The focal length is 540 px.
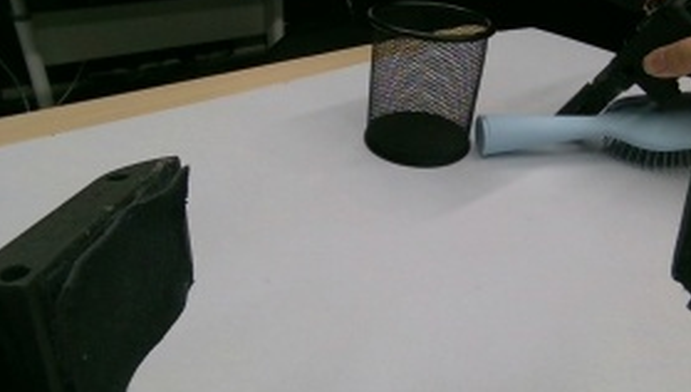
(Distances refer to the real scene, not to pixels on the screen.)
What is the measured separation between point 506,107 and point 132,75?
6.253 ft

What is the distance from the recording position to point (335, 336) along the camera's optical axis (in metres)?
0.26

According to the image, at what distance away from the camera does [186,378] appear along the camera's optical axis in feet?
0.78

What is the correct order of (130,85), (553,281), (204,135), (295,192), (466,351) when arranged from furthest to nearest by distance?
(130,85)
(204,135)
(295,192)
(553,281)
(466,351)

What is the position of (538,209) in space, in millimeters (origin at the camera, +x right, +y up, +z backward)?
(130, -9, -350)

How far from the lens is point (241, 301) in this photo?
278mm

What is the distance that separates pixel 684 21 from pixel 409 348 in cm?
28.2

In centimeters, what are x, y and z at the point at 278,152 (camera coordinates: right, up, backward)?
(-4.8, 3.2, -40.7)

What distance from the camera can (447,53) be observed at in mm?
343

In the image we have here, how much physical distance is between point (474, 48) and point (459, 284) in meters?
0.16

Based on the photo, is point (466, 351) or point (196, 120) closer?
point (466, 351)

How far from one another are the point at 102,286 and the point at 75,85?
209.3 cm

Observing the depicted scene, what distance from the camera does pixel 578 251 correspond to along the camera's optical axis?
0.31 m

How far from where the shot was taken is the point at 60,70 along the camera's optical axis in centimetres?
189.5

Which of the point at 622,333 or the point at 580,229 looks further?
the point at 580,229

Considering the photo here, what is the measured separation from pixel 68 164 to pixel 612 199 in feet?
1.24

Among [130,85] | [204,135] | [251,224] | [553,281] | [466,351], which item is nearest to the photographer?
[466,351]

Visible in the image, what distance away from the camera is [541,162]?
40.3 cm

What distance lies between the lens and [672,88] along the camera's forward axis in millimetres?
367

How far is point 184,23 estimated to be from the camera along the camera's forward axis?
68.73 inches

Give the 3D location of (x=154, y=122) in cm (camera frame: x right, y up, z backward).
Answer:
(-14.9, 5.8, -43.9)

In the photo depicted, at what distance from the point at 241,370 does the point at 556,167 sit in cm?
27.7

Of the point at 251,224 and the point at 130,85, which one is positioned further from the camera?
the point at 130,85
